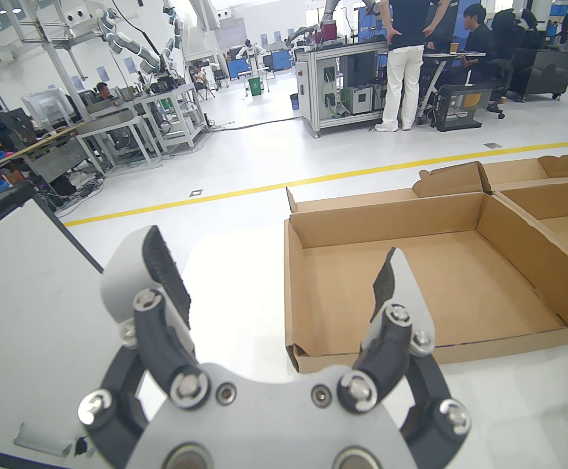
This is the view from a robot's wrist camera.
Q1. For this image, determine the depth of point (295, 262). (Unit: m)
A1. 0.31

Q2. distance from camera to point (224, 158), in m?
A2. 2.86

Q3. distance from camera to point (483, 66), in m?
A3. 2.45

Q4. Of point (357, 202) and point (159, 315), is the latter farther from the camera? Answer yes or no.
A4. No.

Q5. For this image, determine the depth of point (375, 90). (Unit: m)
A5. 2.72

